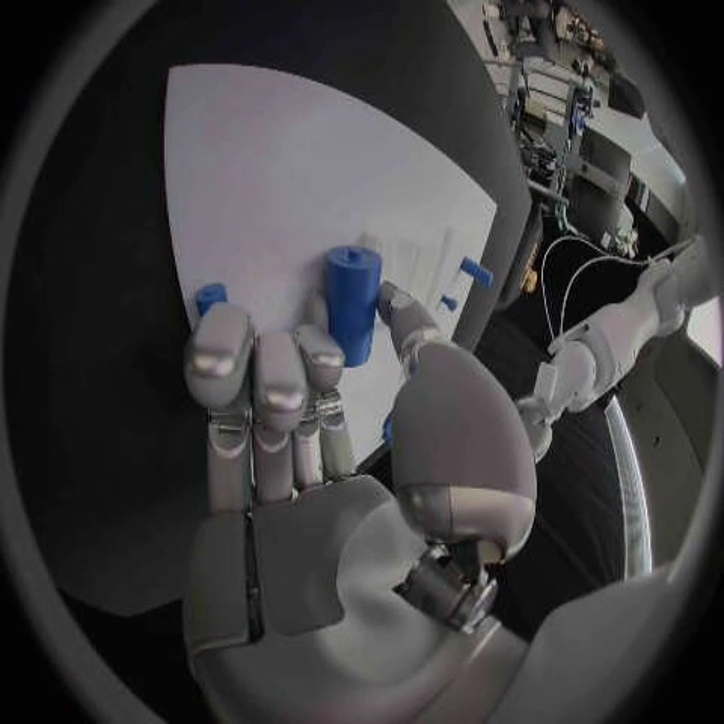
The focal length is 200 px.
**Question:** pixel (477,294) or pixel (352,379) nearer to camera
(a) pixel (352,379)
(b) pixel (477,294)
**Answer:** (a)

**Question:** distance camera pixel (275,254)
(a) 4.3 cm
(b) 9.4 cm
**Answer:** (b)

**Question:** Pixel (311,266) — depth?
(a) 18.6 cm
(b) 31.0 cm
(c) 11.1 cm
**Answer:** (c)

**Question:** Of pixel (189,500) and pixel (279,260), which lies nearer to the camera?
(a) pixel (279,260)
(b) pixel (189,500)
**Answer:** (a)

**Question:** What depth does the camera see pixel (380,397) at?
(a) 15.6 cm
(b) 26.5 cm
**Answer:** (b)

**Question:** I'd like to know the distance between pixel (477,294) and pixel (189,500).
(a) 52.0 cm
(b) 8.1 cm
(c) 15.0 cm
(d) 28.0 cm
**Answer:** (a)

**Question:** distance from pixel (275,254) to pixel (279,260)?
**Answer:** 0.4 cm

